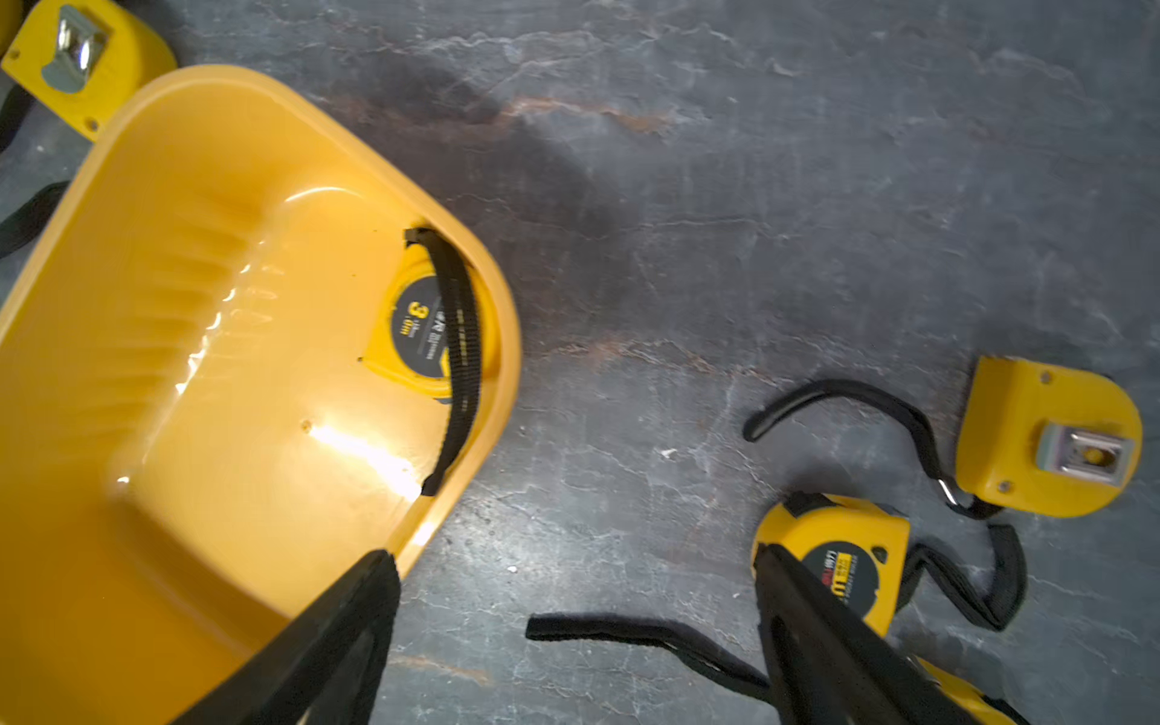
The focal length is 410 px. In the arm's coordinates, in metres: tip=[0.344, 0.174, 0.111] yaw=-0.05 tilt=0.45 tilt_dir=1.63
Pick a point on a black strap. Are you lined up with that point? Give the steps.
Black strap: at (465, 351)
Spot straight below the gripper: (585, 461)
Gap right in the image ~ -0.045 m
Gap up in the image ~ 0.050 m
Image right, in the arm's axes = (cos(yaw), sin(yaw)) = (cos(-0.05), sin(-0.05)) = (0.999, -0.050)
Image up, in the arm's axes = (-sin(yaw), cos(yaw)) = (0.050, 0.999)
Move = gap right * image right + gap up * image up = -0.045 * (0.999, -0.050) + 0.050 * (0.050, 0.999) = (-0.042, 0.052) m
Goal = tip + move = (0.344, 0.174) + (-0.042, 0.052) = (0.302, 0.226) m
Length of the move = sqrt((-0.042)**2 + 0.052**2) = 0.067 m
Lined up (within 0.02 m)? 0.067 >= 0.02, so no
